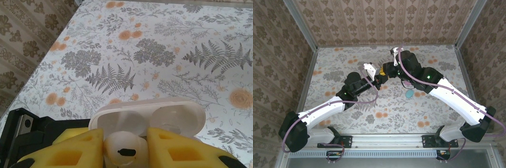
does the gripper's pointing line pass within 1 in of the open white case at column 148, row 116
Yes
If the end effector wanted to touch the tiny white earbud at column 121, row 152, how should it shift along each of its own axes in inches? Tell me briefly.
0.1 in left, 0.1 in down and 0.3 in back from the fingertips.
